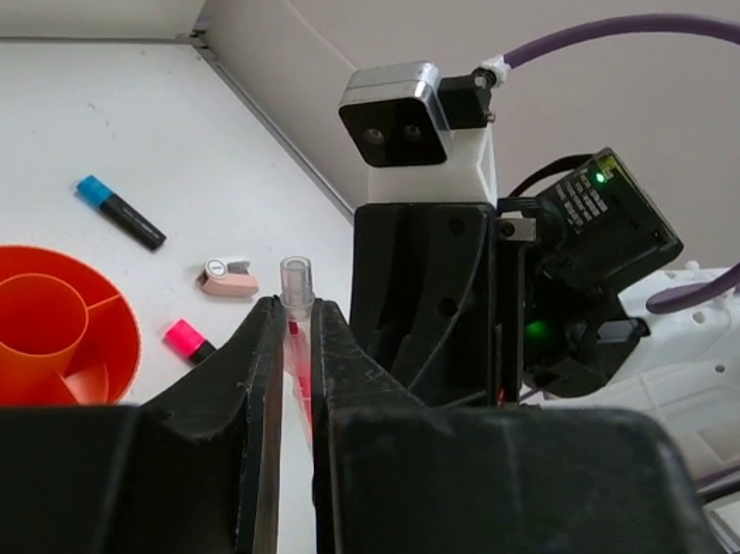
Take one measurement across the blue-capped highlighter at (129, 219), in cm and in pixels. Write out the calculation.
Actual size ~ 10.7 cm
Edges: (80, 181), (161, 244)
Apparent size = sqrt((161 - 80)**2 + (244 - 181)**2) = 103 px
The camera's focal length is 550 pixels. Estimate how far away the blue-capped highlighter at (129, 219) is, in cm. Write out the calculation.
Depth = focal length * actual size / apparent size = 550 * 10.7 / 103 = 57.1 cm
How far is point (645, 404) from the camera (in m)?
0.456
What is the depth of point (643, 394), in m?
0.459
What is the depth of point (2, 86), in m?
0.617
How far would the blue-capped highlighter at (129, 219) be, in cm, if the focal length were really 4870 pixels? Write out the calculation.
Depth = focal length * actual size / apparent size = 4870 * 10.7 / 103 = 505.9 cm
